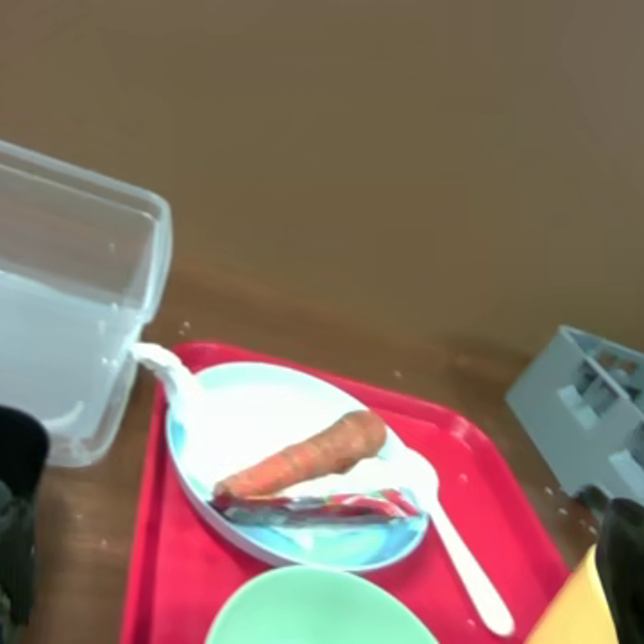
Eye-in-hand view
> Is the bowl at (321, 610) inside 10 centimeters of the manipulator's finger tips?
no
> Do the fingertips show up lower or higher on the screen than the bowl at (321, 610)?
higher
